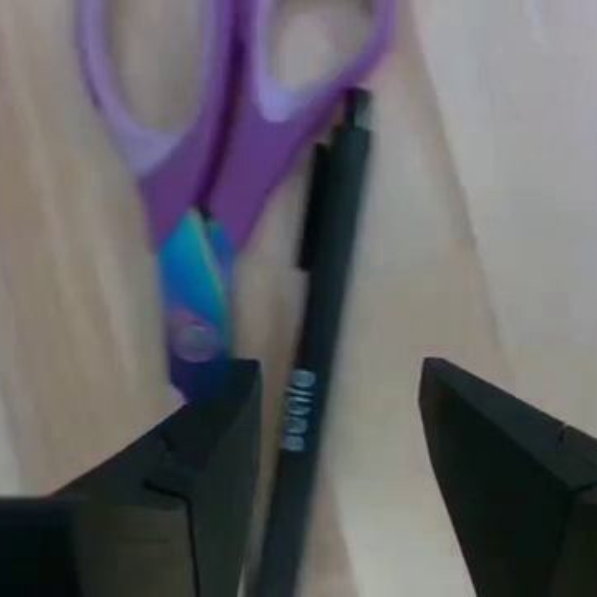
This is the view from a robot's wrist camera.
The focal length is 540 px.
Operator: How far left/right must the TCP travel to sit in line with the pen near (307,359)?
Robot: Left 1 cm.
